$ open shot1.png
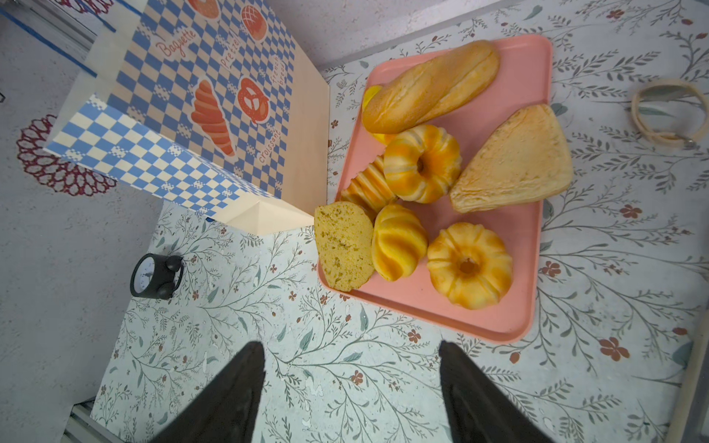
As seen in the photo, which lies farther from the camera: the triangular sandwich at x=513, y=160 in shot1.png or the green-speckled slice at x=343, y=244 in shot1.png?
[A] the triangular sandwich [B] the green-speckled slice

[B] the green-speckled slice

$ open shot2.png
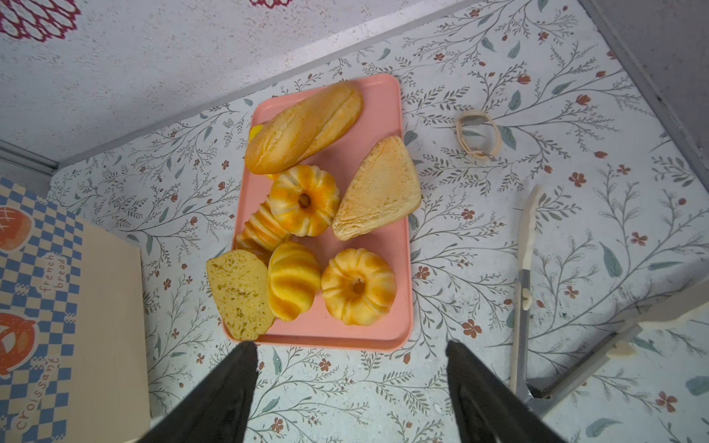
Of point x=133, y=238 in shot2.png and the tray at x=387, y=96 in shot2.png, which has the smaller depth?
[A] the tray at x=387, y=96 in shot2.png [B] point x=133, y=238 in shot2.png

[A] the tray at x=387, y=96 in shot2.png

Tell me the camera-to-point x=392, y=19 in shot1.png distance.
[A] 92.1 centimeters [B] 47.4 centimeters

[B] 47.4 centimeters

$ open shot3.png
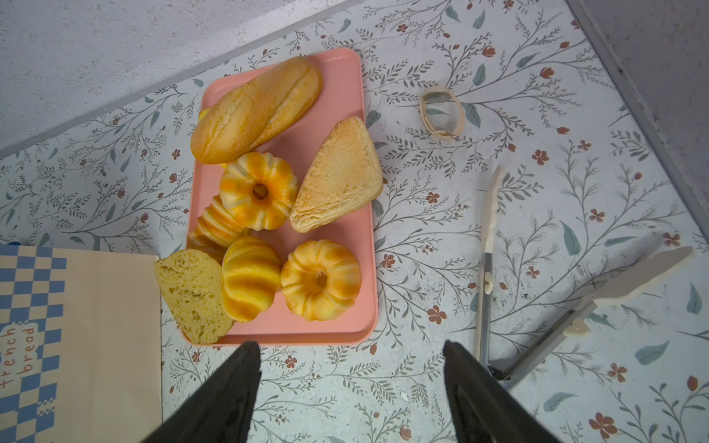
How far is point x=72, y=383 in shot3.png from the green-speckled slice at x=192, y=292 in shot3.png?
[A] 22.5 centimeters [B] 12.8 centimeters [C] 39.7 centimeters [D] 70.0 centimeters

[B] 12.8 centimeters

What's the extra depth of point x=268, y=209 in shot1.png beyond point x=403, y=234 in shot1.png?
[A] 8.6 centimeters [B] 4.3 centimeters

[A] 8.6 centimeters

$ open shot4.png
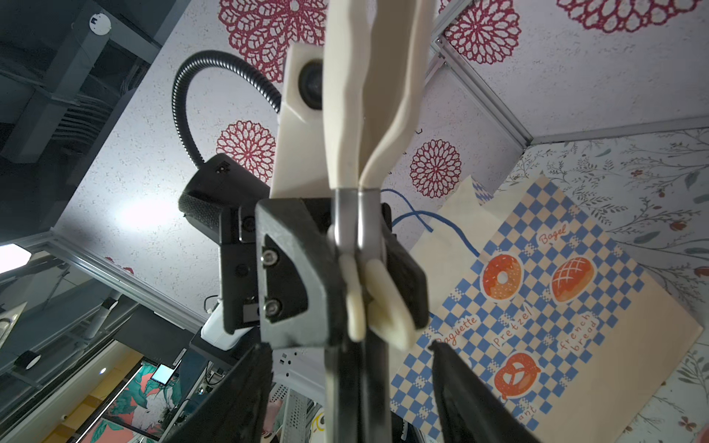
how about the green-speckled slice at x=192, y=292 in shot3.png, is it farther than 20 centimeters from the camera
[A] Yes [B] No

[A] Yes

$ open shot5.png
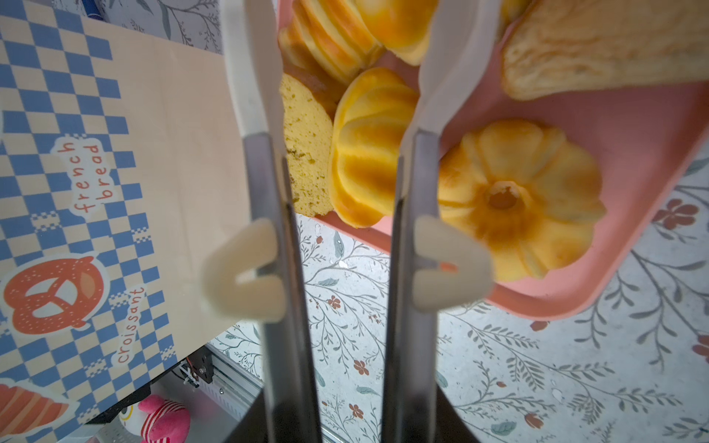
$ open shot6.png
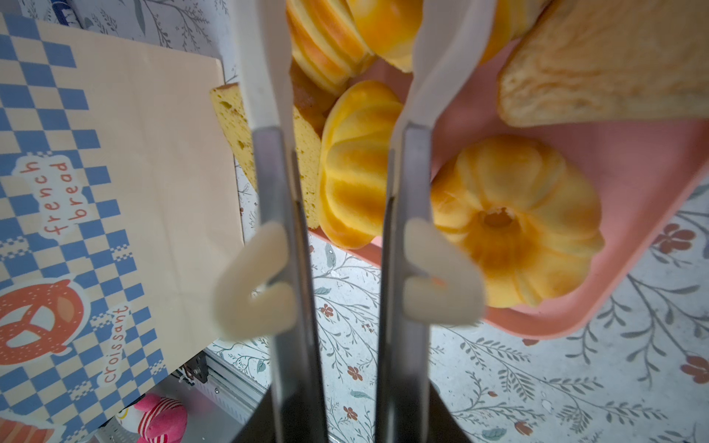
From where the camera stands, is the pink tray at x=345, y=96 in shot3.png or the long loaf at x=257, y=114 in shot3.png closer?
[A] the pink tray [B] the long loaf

[B] the long loaf

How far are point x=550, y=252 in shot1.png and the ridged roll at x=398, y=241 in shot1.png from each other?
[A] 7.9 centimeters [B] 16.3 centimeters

[B] 16.3 centimeters

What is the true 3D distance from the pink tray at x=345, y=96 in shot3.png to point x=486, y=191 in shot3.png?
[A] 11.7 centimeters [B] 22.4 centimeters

[B] 22.4 centimeters

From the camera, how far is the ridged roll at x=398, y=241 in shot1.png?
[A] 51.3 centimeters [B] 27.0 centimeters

[B] 27.0 centimeters

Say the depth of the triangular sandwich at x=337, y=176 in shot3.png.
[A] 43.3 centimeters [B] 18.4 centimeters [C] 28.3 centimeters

[C] 28.3 centimeters

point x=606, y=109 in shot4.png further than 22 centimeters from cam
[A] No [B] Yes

[B] Yes

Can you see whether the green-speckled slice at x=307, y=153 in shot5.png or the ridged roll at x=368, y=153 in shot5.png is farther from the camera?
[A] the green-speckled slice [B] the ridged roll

[A] the green-speckled slice

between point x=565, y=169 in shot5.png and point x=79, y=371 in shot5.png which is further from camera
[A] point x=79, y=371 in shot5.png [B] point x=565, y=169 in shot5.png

[A] point x=79, y=371 in shot5.png

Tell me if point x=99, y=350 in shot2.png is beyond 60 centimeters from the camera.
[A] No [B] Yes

[A] No

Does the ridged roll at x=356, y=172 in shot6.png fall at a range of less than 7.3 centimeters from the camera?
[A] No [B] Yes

[A] No

